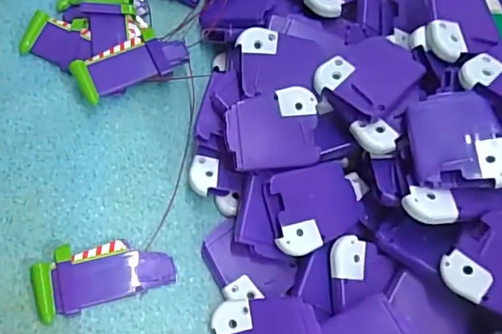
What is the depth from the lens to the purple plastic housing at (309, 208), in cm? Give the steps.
Opposite edges: (271, 215), (357, 196)
True size parallel to the image plane ≈ 5.8 cm
Apparent size = √((357 − 271)² + (215 − 196)²) = 88 px
Focal length ≈ 510 px
Distance = focal length × true size ÷ apparent size = 510 × 5.8 ÷ 88 = 33.6 cm
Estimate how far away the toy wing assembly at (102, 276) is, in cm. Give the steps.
Opposite edges: (34, 302), (170, 257)
True size parallel to the image plane ≈ 9.4 cm
Apparent size = √((170 − 34)² + (302 − 257)²) = 143 px
Distance = focal length × true size ÷ apparent size = 510 × 9.4 ÷ 143 = 33.5 cm
